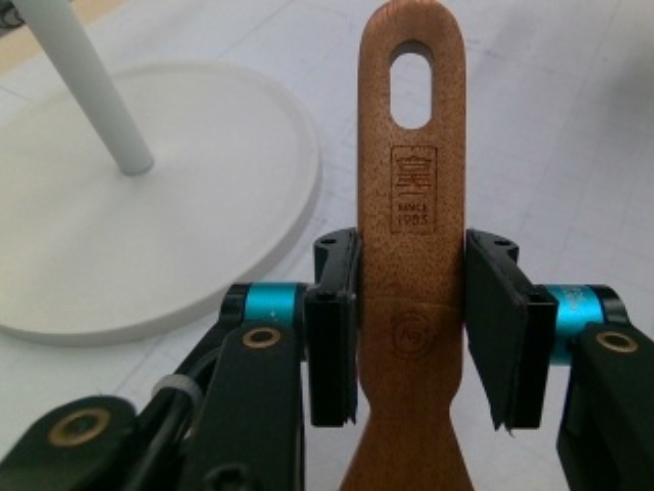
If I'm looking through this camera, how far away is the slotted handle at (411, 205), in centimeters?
9 centimeters
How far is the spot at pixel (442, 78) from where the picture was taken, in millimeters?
89 millimeters
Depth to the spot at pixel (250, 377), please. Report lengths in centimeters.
6 centimeters
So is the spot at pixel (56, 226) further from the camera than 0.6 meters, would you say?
no
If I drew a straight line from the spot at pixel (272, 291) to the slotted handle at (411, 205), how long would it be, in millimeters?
32 millimeters
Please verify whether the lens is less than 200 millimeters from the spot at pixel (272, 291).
yes
